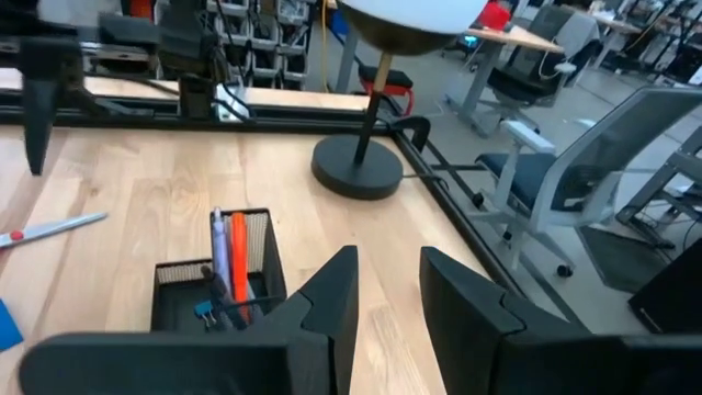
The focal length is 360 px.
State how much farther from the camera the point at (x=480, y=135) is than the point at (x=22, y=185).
2.4 m.
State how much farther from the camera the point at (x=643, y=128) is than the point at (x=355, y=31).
0.8 m.
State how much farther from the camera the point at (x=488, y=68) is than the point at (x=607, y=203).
1.4 m.
